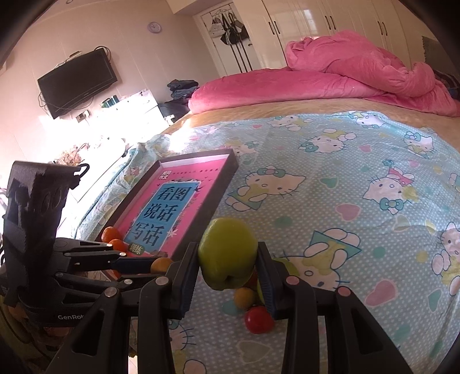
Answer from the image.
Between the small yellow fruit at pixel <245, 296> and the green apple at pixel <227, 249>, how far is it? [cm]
9.1 centimetres
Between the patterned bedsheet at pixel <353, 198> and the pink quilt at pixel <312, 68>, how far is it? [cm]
75.5 centimetres
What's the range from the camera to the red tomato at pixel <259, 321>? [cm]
13.4 centimetres
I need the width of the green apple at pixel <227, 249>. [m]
0.036 metres
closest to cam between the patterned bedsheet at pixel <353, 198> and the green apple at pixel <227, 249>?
the green apple
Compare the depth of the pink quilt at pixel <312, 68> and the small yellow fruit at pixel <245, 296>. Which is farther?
the pink quilt
